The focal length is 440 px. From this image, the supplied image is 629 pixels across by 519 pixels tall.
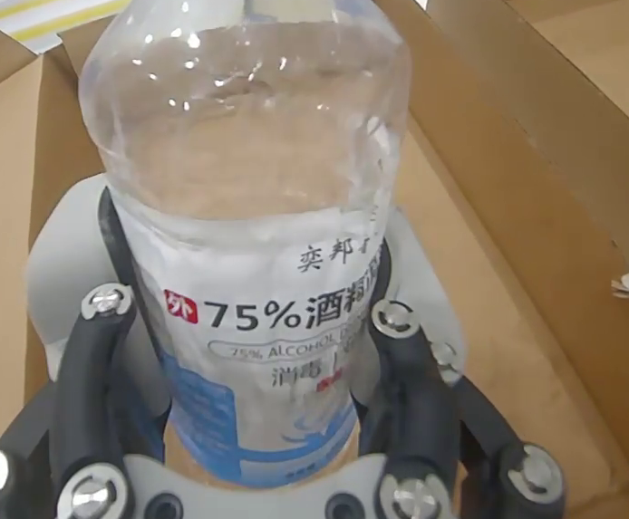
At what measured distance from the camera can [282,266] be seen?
0.257 feet

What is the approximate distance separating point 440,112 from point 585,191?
83 mm

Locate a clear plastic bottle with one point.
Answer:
[246,119]

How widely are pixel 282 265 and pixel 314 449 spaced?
64mm

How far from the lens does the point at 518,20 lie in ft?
0.733

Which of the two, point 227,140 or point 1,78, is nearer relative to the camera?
point 227,140

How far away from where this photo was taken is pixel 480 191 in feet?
0.777

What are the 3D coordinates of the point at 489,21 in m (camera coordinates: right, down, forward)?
(0.102, -0.137, 0.247)

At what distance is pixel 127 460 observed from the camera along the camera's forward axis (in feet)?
0.219

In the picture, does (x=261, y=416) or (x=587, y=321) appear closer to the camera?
(x=261, y=416)

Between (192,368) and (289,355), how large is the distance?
0.023 metres

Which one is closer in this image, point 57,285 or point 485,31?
point 57,285

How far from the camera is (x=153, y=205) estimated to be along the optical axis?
7.3cm

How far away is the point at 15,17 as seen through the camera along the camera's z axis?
180.1cm

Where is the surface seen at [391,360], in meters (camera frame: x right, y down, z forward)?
(0.015, 0.020, 0.090)

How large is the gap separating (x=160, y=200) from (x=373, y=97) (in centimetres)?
4.1

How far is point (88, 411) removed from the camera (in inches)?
2.80

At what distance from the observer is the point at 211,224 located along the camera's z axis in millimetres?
72
